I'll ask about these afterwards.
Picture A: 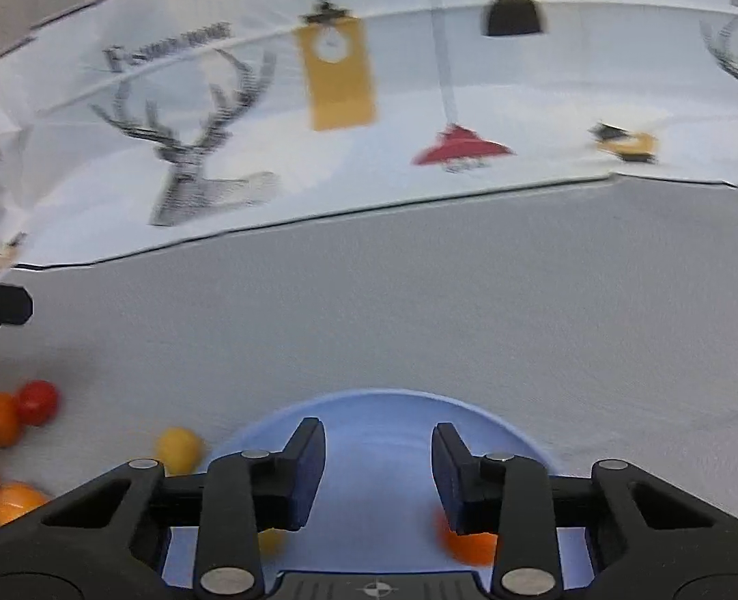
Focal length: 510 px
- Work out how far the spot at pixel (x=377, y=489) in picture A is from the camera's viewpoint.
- 23.1 cm
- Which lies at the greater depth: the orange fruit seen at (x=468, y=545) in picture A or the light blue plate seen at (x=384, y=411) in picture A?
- the light blue plate
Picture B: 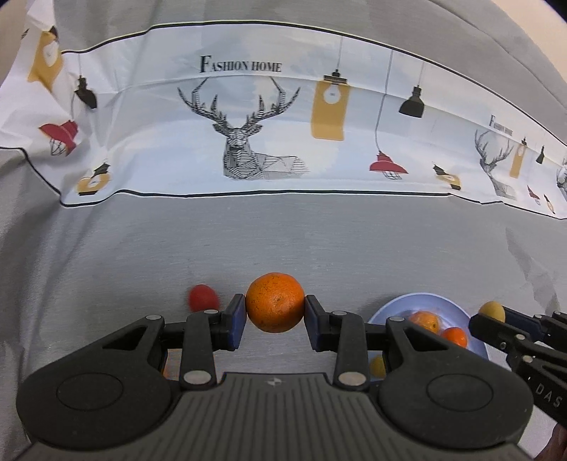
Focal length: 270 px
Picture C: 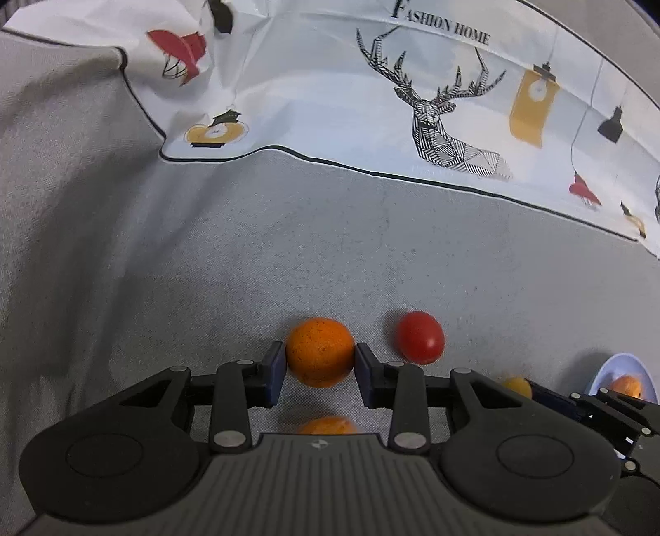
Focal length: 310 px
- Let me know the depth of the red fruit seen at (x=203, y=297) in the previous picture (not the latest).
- 23.4 cm
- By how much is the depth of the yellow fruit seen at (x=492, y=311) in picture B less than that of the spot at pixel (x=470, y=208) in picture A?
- 21.8 cm
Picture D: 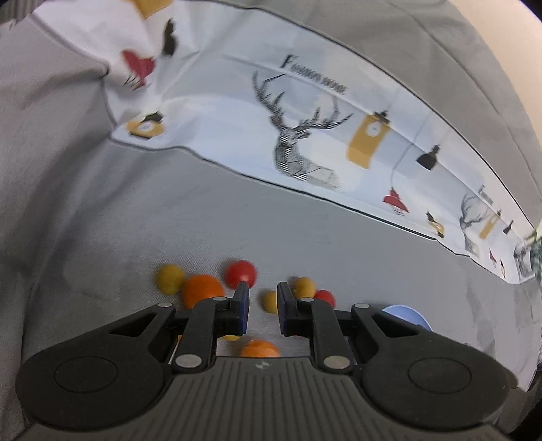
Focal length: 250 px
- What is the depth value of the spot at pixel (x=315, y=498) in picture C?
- 4.4 cm
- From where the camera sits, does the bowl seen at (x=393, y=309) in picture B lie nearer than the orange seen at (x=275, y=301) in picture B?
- no
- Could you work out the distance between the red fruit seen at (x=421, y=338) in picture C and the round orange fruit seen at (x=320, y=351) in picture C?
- 6.7 cm
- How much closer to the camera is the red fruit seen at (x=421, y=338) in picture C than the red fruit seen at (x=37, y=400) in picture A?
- 11.0 cm
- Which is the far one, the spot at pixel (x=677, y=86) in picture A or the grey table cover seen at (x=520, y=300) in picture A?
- the spot at pixel (x=677, y=86) in picture A
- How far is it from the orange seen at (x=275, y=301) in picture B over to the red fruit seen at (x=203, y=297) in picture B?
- 12.0 cm
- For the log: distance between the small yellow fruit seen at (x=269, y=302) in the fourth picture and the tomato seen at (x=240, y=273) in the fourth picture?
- 4.7 cm
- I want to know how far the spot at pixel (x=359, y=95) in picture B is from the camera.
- 39.2 cm
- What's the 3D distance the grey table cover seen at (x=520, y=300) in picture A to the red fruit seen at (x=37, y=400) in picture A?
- 31.8 cm
